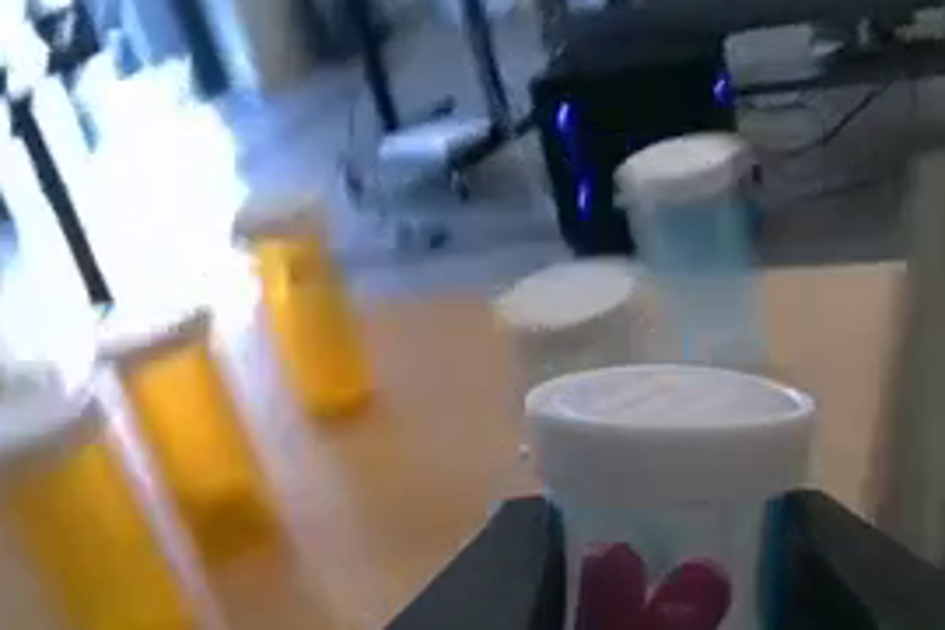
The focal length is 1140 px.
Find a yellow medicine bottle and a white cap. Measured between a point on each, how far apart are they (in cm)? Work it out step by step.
Yellow medicine bottle: pixel (40, 456), depth ≈ 20.5 cm
White cap: pixel (649, 432), depth ≈ 9.3 cm
Gap across the image ≈ 10.3 cm
Depth gap = 20.5 - 9.3 = 11.2 cm
Distance = √(gap across the image² + depth gap²) = √(10.3² + 11.2²) = 15.2 cm
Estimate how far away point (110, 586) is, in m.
0.222
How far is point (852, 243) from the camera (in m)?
2.616
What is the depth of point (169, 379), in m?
0.242
